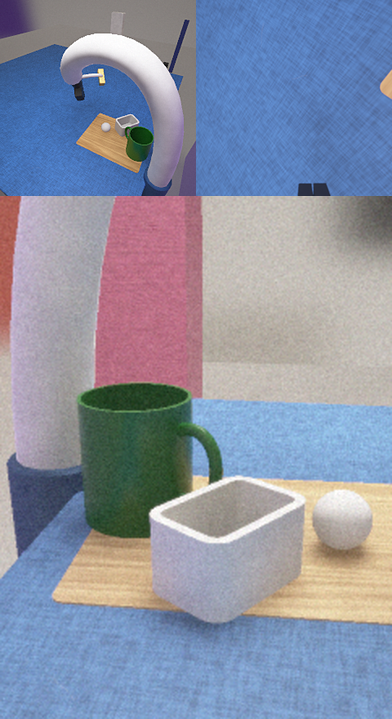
Question: Which has more distance from the camera: the spot at pixel <291, 118> or the spot at pixel <357, 56>?
Answer: The spot at pixel <291, 118>.

Question: How far from the camera would you say the spot at pixel <324, 4> is?
Answer: The depth is 237 mm.

Question: checking depth order, the spot at pixel <310, 102> or the spot at pixel <202, 158> nearer the camera?
Answer: The spot at pixel <310, 102> sits closer.

Question: What's the range from the camera to the spot at pixel <349, 188>?
Answer: It's about 222 mm away.

Question: please estimate depth for the spot at pixel <306, 76>
Answer: Looks like 252 mm.

